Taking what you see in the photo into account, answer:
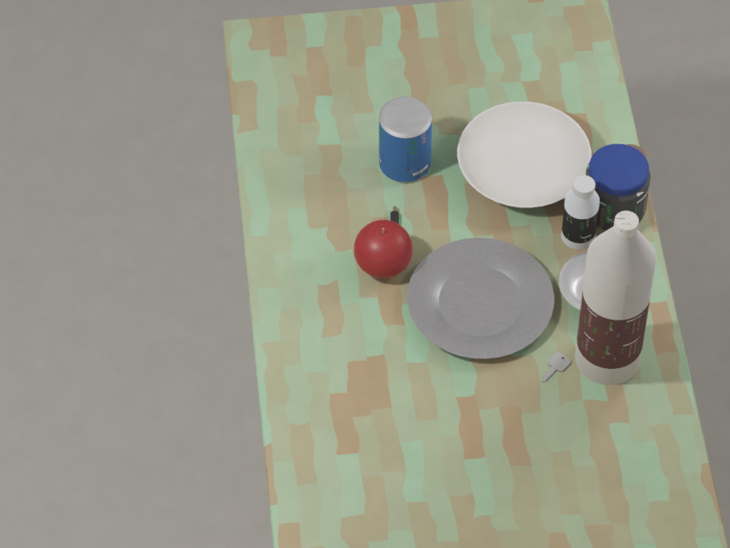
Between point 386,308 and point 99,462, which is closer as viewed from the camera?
point 386,308

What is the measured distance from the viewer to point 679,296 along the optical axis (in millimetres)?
4285

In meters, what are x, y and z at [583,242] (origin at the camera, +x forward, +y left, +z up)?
(3.322, -0.303, 0.043)

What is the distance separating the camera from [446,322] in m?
3.260

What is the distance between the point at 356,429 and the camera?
3167 mm

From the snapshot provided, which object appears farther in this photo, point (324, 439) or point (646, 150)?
point (646, 150)

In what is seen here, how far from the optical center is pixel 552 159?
3421 millimetres

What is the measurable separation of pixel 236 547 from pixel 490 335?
3.026 feet

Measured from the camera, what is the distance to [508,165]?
3.415m

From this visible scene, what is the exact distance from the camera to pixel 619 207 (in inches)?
129.92

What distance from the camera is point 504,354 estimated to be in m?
3.216

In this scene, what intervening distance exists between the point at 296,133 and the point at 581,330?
563 millimetres

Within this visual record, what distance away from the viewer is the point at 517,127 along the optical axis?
3.444m

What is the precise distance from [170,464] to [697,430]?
1214 millimetres

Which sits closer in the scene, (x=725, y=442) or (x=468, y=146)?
(x=468, y=146)

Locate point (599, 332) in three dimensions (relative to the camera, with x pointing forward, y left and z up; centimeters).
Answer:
(311.2, -30.6, -7.6)

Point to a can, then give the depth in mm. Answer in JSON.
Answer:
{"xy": [405, 139], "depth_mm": 3318}

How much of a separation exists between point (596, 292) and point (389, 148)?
0.442m
